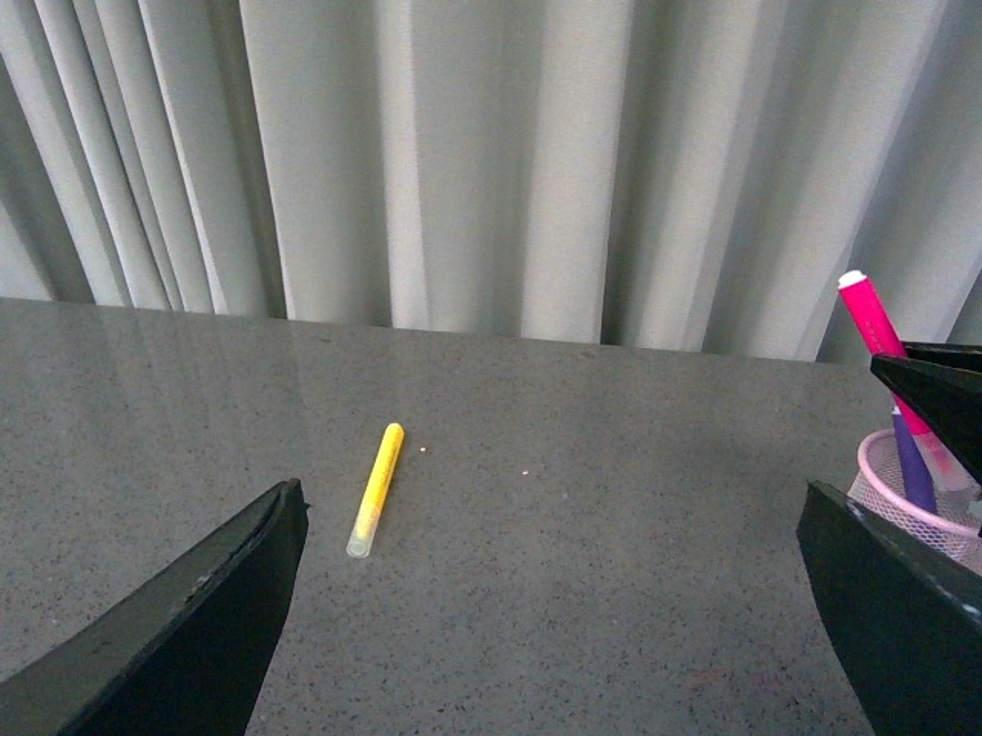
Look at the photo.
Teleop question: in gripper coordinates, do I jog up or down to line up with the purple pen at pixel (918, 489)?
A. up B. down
B. down

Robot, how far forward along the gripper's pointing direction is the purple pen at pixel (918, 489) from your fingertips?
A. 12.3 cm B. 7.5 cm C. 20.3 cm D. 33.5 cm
C. 20.3 cm

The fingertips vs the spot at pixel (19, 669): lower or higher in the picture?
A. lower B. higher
B. higher

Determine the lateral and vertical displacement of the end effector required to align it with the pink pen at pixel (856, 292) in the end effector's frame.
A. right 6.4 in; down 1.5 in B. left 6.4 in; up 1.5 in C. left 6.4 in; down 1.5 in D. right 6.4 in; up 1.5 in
A. right 6.4 in; down 1.5 in

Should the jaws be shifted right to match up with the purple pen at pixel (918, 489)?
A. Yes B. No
A. Yes

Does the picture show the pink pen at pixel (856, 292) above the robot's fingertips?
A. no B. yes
B. yes

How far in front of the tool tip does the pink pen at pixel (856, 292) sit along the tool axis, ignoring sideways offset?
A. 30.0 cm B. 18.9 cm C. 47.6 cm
B. 18.9 cm

